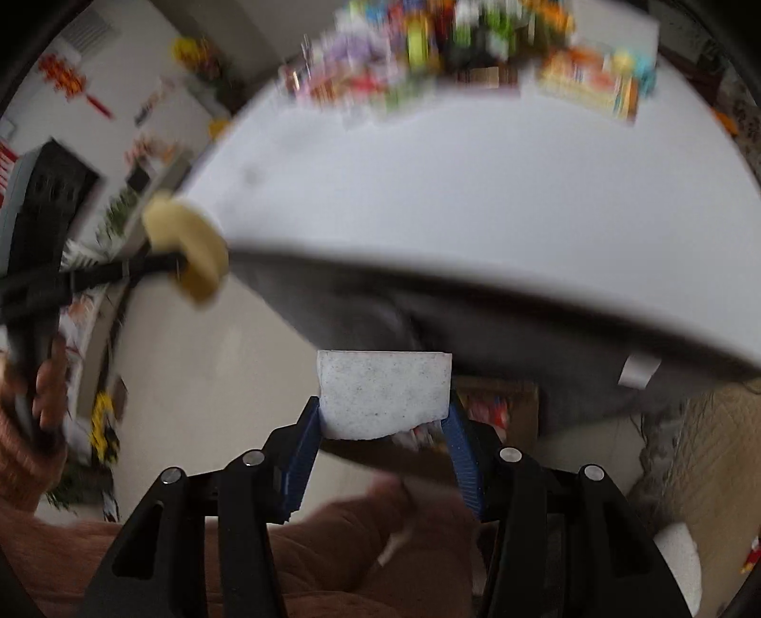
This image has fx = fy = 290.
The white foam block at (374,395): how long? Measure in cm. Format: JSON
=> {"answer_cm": 4.9}
